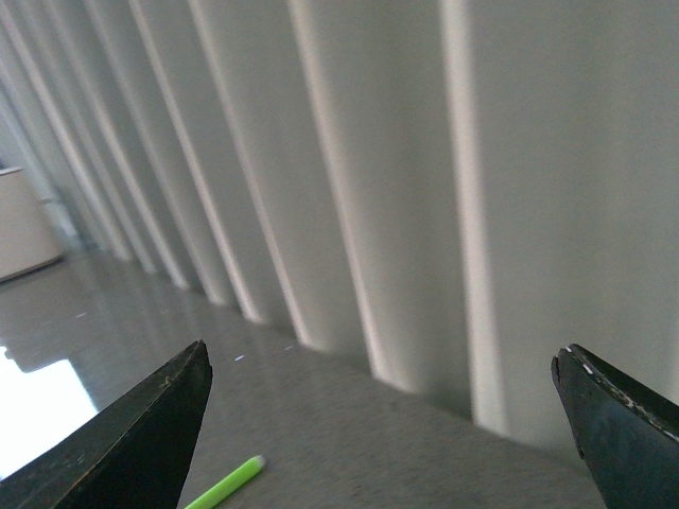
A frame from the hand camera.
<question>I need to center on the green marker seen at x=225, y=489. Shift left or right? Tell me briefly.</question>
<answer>left</answer>
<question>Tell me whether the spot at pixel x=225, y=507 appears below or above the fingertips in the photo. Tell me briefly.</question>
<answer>In the photo, the spot at pixel x=225, y=507 is below the fingertips.</answer>
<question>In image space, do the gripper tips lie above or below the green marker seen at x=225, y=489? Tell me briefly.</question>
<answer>The gripper tips appear above the green marker seen at x=225, y=489 in the 2D image.</answer>
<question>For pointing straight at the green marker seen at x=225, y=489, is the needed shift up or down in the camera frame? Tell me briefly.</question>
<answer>That's a move down.</answer>
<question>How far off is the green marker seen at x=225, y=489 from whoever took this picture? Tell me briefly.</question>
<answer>Depth: 42.3 cm.</answer>
